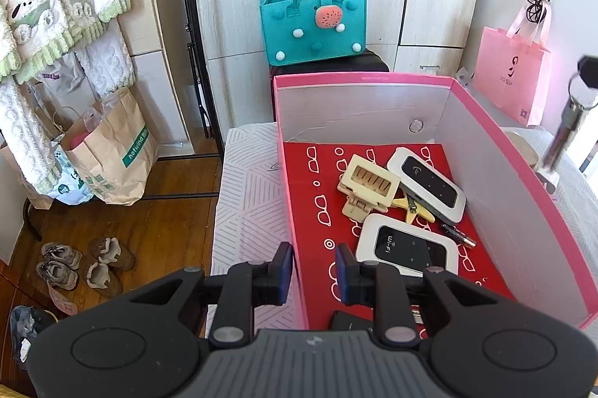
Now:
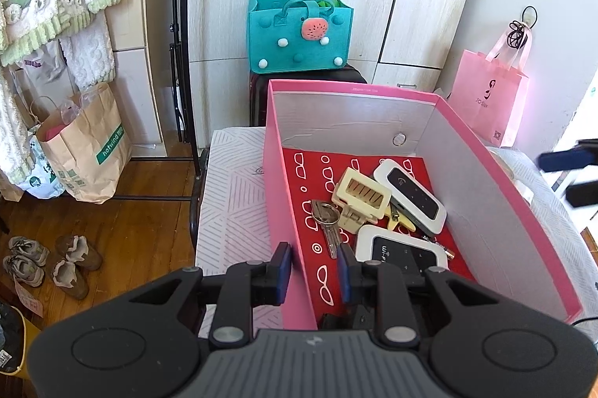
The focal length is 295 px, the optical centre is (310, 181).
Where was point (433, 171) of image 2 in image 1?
[452, 158]
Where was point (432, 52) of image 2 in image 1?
[453, 31]
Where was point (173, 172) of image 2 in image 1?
[202, 168]
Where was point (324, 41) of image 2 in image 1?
[340, 28]
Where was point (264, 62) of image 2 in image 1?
[281, 54]
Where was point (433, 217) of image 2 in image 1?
[452, 205]
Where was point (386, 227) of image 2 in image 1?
[403, 219]
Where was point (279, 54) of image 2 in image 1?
[296, 45]
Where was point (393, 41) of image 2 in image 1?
[412, 22]
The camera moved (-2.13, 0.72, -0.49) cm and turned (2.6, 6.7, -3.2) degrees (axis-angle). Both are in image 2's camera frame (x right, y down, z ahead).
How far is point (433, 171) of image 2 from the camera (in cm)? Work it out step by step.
Same point in image 1: (452, 158)
Lens distortion: too large to triangulate
Depth ≈ 34.5 cm
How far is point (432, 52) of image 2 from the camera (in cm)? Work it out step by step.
Same point in image 1: (453, 31)
Lens distortion: too large to triangulate
Depth ≈ 109.6 cm
